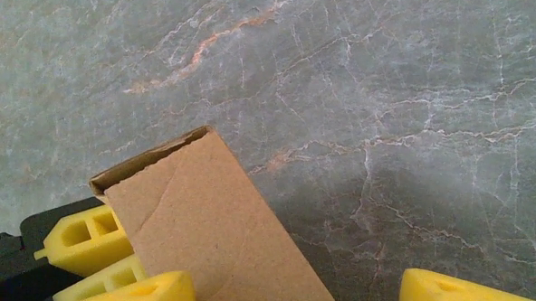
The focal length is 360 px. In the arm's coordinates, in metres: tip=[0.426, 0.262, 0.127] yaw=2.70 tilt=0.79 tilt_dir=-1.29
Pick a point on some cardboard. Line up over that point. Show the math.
Cardboard: at (190, 210)
Spot straight below the gripper: (309, 280)
Gap right in the image ≈ -0.034 m
Gap up in the image ≈ 0.020 m
Image right, in the arm's axes = (cos(yaw), sin(yaw)) = (cos(2.70), sin(2.70)) = (-0.904, 0.427)
Image up, in the arm's axes = (-sin(yaw), cos(yaw)) = (-0.427, -0.904)
Move = gap right · image right + gap up · image up = -0.034 · (-0.904, 0.427) + 0.020 · (-0.427, -0.904) = (0.022, -0.033) m
Target = tip + move = (0.426, 0.262) + (0.022, -0.033) = (0.448, 0.229) m
Length of the move = √(0.022² + (-0.033)²) = 0.040 m
Lined up before moving (within 0.02 m)? 0.040 ≥ 0.02, so no
